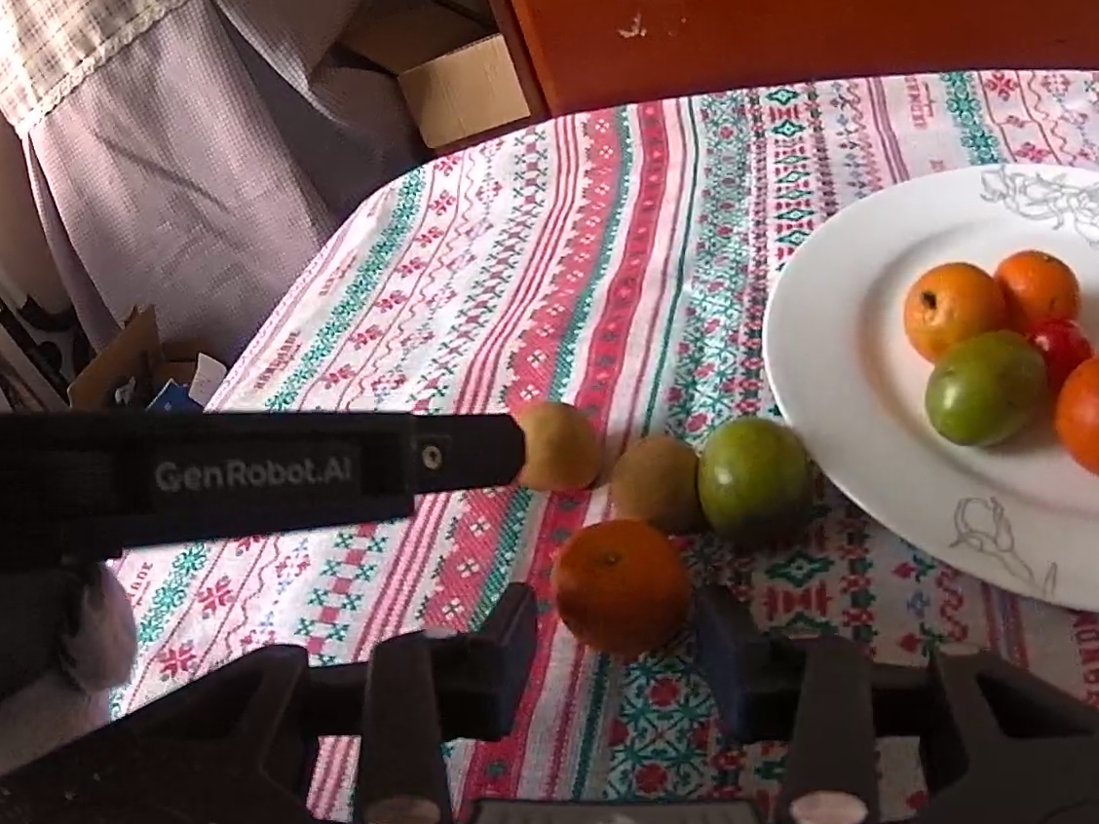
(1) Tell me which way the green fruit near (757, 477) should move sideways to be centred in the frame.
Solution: left
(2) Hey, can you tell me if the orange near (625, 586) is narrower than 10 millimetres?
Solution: no
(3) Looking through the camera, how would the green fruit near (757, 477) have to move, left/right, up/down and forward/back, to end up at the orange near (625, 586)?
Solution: left: 32 millimetres, down: 19 millimetres and back: 35 millimetres
